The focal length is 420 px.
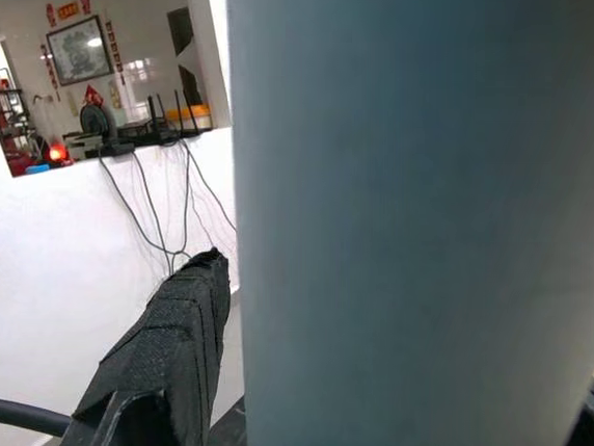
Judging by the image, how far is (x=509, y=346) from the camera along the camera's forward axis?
2.07 inches

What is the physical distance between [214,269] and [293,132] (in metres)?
0.052

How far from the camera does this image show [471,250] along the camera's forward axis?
0.048m

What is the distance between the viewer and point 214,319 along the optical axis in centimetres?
8.8

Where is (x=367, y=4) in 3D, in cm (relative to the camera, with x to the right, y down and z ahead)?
(0.7, -2.2, 4.3)

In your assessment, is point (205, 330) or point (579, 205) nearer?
point (579, 205)

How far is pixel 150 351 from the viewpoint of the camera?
0.067 meters

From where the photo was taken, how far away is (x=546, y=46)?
1.71 inches

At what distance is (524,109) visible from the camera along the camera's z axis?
4.5 cm

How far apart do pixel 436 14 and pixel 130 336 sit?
6.5 centimetres

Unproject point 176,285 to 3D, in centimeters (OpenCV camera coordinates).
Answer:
(-2.4, 1.3, 8.4)

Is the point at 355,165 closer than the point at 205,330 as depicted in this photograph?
Yes

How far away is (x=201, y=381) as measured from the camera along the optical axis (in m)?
0.076

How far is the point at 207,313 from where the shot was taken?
0.083m

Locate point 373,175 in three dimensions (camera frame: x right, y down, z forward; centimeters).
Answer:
(0.8, -0.5, 4.7)

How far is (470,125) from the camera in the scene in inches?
1.76

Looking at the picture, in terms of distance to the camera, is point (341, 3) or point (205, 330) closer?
point (341, 3)

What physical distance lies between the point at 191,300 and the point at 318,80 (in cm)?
4.9

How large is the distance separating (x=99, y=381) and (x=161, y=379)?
0.011 m
